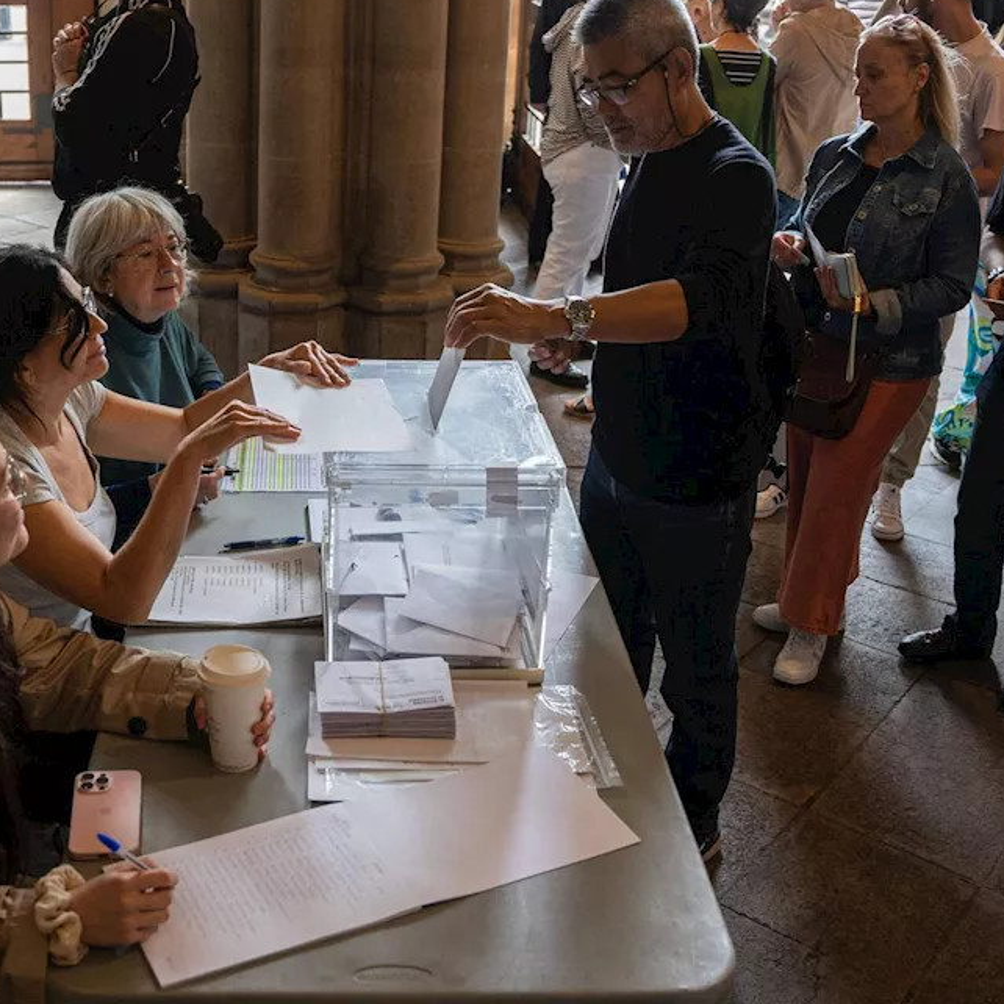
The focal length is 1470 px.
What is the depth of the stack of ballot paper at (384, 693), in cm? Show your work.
Endpoints: (314, 700), (454, 700)
Physical size ≈ 18.7 cm
Size in pixels = 454 − 314 = 140 px
Distance = focal length × physical size ÷ size in pixels = 1470 × 18.7 ÷ 140 = 196.3 cm
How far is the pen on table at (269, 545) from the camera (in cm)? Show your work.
Endpoints: (223, 548), (307, 540)
Physical size ≈ 14.7 cm
Size in pixels = √((307 − 223)² + (548 − 540)²) = 84 px
Distance = focal length × physical size ÷ size in pixels = 1470 × 14.7 ÷ 84 = 257.2 cm
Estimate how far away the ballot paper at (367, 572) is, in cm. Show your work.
Endpoints: (336, 579), (408, 579)
Physical size ≈ 11.0 cm
Size in pixels = 408 − 336 = 72 px
Distance = focal length × physical size ÷ size in pixels = 1470 × 11.0 ÷ 72 = 224.6 cm
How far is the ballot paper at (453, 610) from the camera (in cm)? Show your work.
Endpoints: (409, 583), (519, 613)
Physical size ≈ 17.0 cm
Size in pixels = √((519 − 409)² + (613 − 583)²) = 114 px
Distance = focal length × physical size ÷ size in pixels = 1470 × 17.0 ÷ 114 = 219.2 cm
